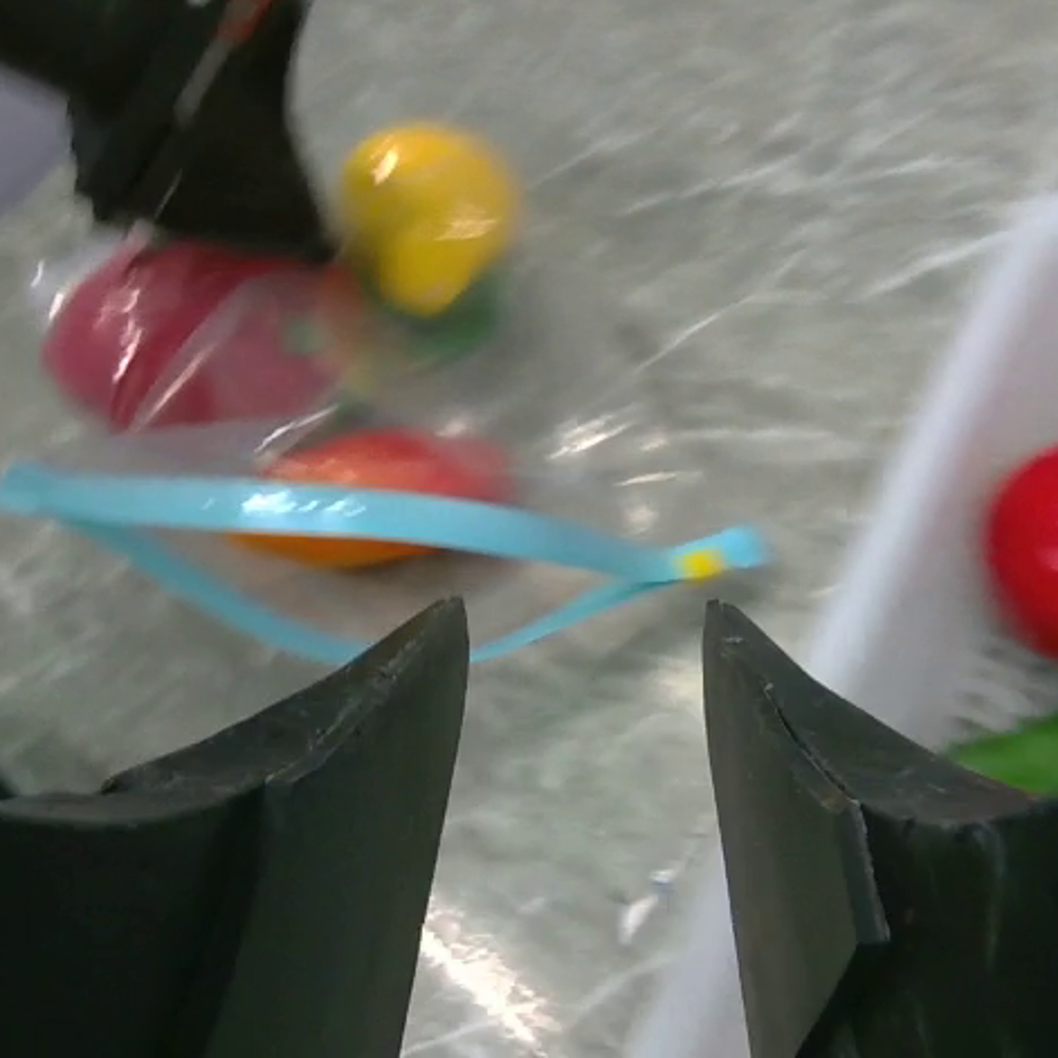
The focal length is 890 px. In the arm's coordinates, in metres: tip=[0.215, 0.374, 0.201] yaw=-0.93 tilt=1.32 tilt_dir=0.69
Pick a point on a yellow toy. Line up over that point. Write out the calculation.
Yellow toy: pixel (427, 192)
Going straight down, the gripper lands at: (690, 786)
Error right in the image ≈ -0.090 m
Error up in the image ≈ 0.218 m
Image right, in the arm's axes = (cos(yaw), sin(yaw)) = (cos(-0.93), sin(-0.93)) = (0.598, -0.802)
Image up, in the arm's axes = (-sin(yaw), cos(yaw)) = (0.802, 0.598)
Move = error right * image right + error up * image up = -0.090 * (0.598, -0.802) + 0.218 * (0.802, 0.598) = (0.121, 0.203) m
Target = tip + move = (0.215, 0.374) + (0.121, 0.203) = (0.336, 0.577) m
Length of the move = sqrt(0.121^2 + 0.203^2) = 0.236 m
Lined up before the move (within 0.02 m)? 0.236 >= 0.02, so no
